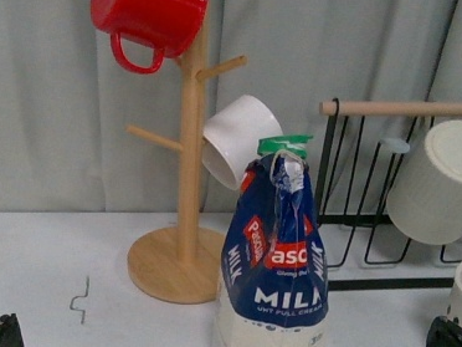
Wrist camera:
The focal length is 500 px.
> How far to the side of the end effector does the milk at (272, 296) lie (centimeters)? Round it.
Roughly 5cm right for the milk at (272, 296).
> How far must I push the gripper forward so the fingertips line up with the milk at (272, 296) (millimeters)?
The milk at (272, 296): 154mm.
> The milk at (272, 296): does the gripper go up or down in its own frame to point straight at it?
Move down.
